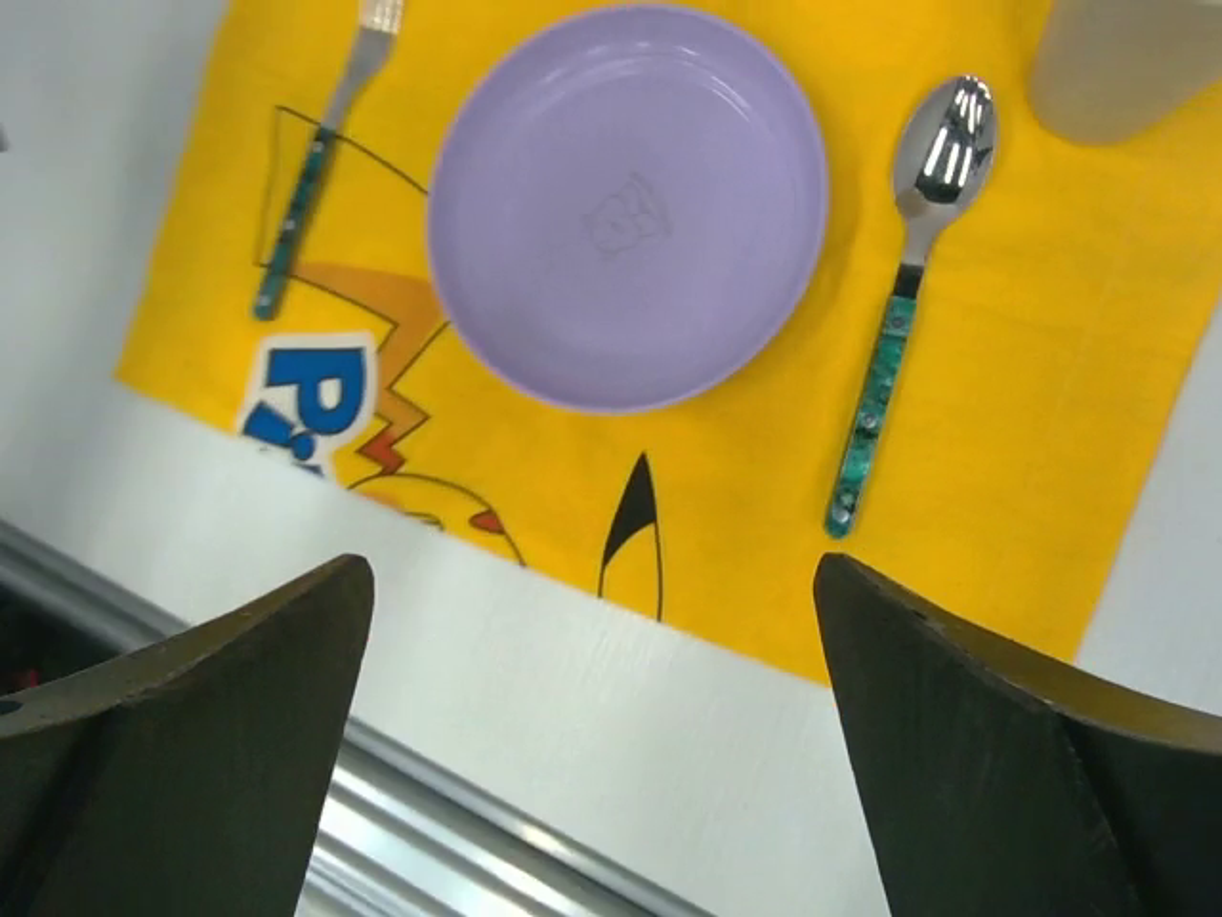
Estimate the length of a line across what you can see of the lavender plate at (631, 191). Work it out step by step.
True size: about 20.0 cm
Opposite edges: (443, 147), (813, 270)
Apparent size = sqrt((813 - 443)^2 + (270 - 147)^2) = 390 px
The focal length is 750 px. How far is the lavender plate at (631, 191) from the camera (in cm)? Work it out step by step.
Distance = focal length * true size / apparent size = 750 * 20.0 / 390 = 38.5 cm
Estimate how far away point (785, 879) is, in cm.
36.4
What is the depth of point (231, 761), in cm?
9.3
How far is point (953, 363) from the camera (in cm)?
34.6
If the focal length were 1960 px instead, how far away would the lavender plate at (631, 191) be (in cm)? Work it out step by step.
Distance = focal length * true size / apparent size = 1960 * 20.0 / 390 = 100.5 cm
